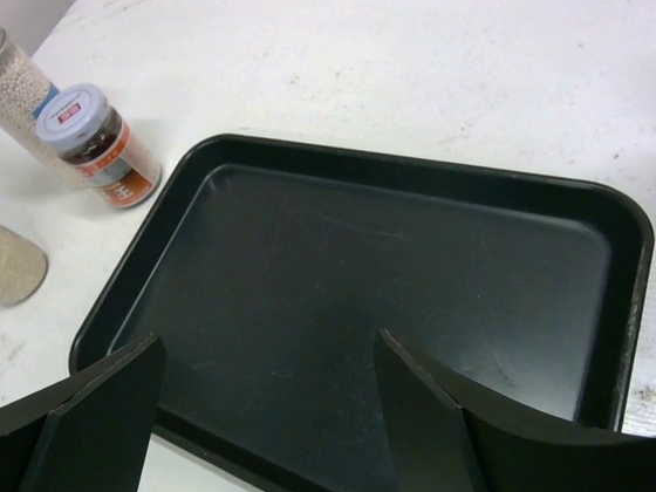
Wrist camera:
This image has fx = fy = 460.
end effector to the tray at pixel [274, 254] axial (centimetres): 16.4
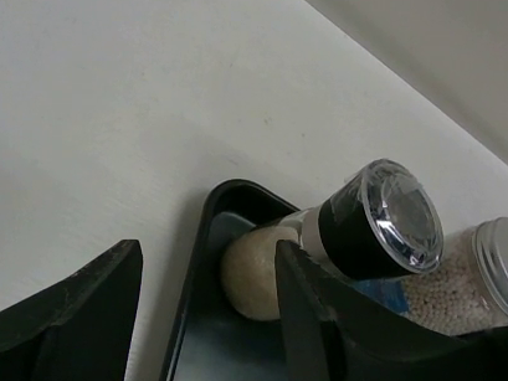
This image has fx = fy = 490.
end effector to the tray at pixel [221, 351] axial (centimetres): 3.7
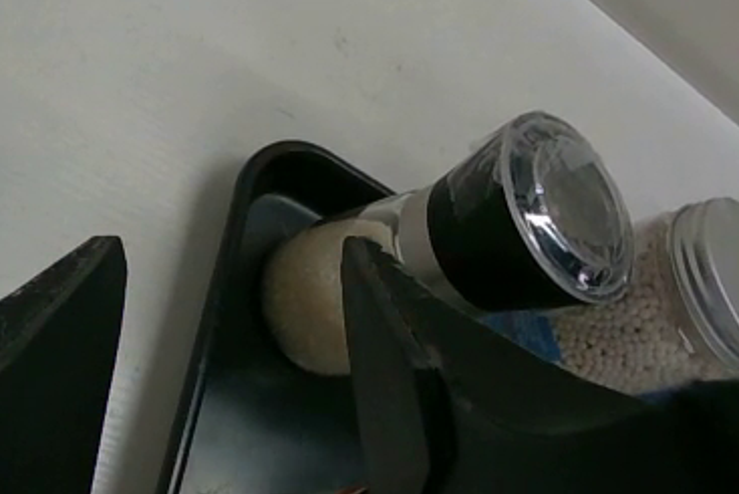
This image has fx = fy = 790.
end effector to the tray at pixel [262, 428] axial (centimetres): 3.2
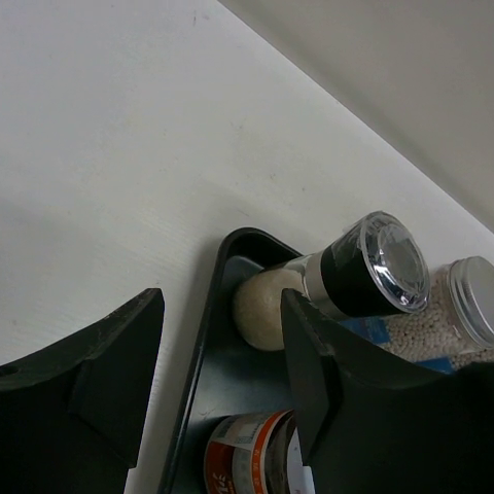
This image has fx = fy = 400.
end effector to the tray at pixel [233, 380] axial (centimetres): 3.2
